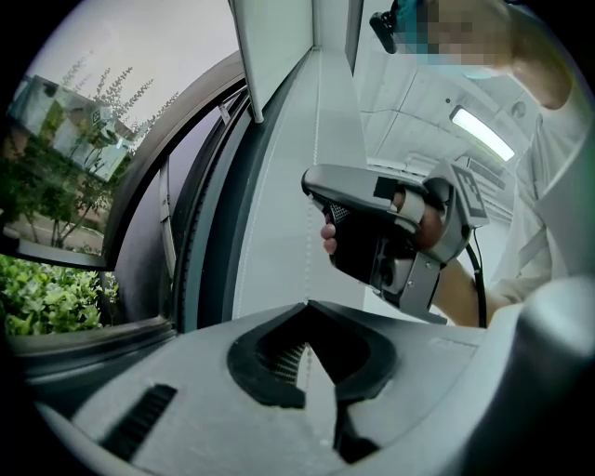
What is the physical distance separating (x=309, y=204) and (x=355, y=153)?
0.158 meters

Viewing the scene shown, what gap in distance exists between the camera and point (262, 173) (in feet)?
0.906

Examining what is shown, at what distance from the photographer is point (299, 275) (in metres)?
0.231

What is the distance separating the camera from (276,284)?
0.759 feet

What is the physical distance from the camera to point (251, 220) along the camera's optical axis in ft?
0.840

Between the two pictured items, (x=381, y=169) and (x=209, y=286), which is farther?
(x=381, y=169)

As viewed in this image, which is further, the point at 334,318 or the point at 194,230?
the point at 194,230

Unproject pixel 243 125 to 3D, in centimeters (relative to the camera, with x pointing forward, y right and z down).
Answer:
(22.9, -11.5, -22.6)

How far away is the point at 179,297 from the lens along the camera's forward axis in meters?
0.160

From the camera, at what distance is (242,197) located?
23.1 cm

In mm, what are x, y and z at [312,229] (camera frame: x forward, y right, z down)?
(244, 23, -14)

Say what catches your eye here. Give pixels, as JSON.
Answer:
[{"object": "faint chain", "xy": [317, 120]}]

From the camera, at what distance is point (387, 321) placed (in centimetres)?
6.6

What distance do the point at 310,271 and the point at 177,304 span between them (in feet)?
0.714

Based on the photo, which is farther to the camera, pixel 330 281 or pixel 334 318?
pixel 330 281

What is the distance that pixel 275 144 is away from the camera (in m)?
0.291

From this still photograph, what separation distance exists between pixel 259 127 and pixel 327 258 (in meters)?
0.316

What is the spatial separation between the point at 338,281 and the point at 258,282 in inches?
5.40
